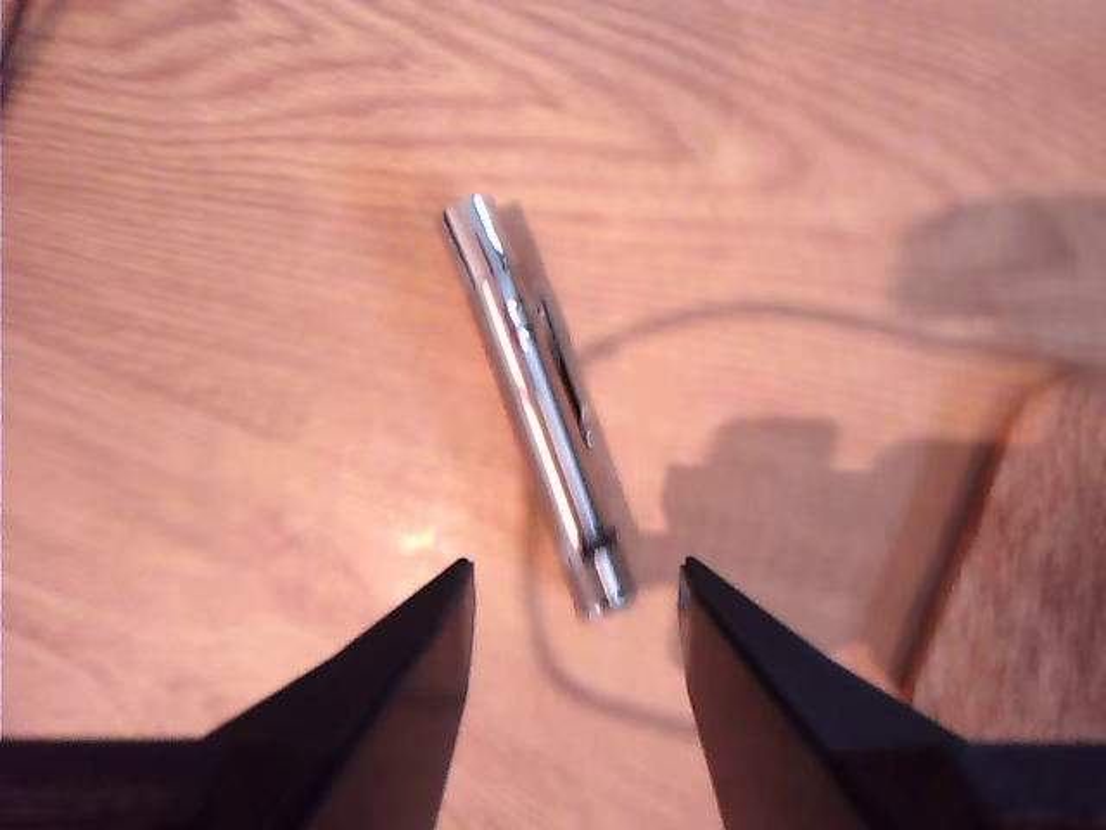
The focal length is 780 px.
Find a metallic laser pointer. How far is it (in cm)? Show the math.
Location: (515, 310)
Edges: (475, 196), (622, 608)
Span in pixels = sqrt((622 - 475)**2 + (608 - 196)**2) = 437 px
Actual span ~ 11.3 cm
Distance = focal length * actual span / span in pixels = 780 * 11.3 / 437 = 20.2 cm
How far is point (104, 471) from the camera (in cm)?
23.7
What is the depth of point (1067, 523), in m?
0.190
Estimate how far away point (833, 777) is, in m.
0.075
